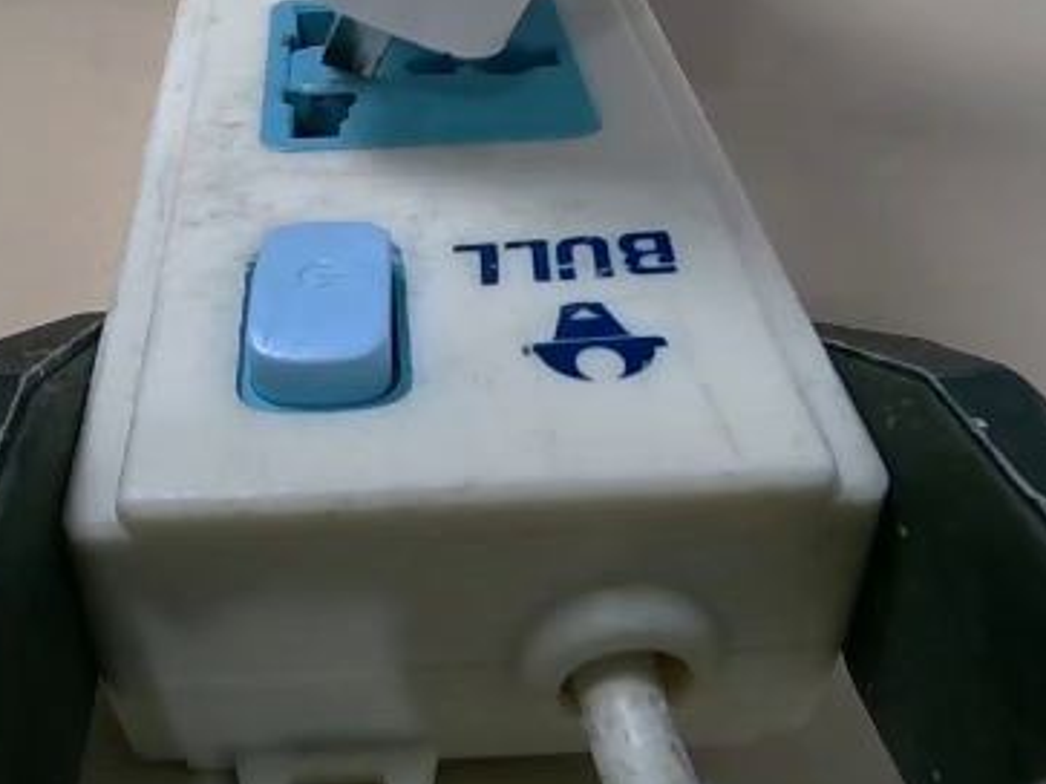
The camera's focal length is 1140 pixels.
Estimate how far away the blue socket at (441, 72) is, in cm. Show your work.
Actual span ≈ 3.2 cm
Edges: (265, 75), (579, 71)
Span in pixels = sqrt((579 - 265)^2 + (75 - 71)^2) = 314 px
Depth = focal length * actual span / span in pixels = 1140 * 3.2 / 314 = 11.6 cm
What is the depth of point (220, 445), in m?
0.076
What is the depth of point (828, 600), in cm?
7.8
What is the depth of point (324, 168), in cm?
10.2
